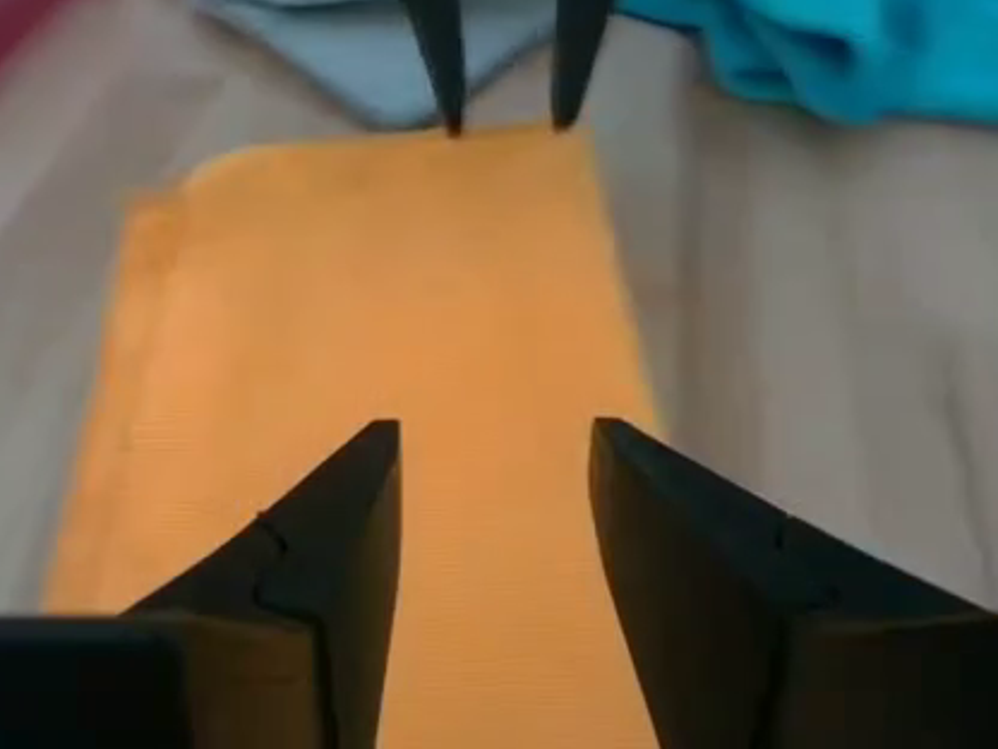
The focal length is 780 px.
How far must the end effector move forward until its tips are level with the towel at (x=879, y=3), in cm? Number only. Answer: 21.1
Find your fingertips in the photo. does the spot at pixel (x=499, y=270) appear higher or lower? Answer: higher
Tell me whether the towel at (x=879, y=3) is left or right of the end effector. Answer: right
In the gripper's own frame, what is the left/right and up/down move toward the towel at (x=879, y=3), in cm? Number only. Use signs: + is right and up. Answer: [15.5, 6.9]
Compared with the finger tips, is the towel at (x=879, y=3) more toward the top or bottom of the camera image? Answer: top
